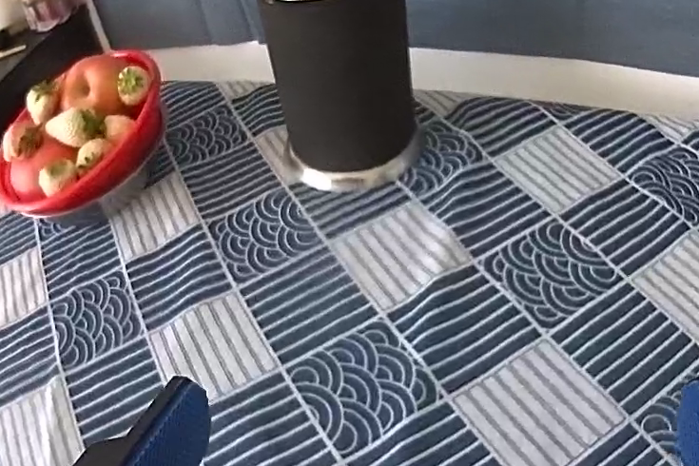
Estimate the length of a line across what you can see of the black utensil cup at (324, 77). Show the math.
Real size ≈ 9.9 cm
Edges: (277, 88), (409, 60)
Apparent size = sqrt((409 - 277)^2 + (88 - 60)^2) = 135 px
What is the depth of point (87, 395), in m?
0.335
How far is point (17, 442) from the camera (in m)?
0.305
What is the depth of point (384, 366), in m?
0.348
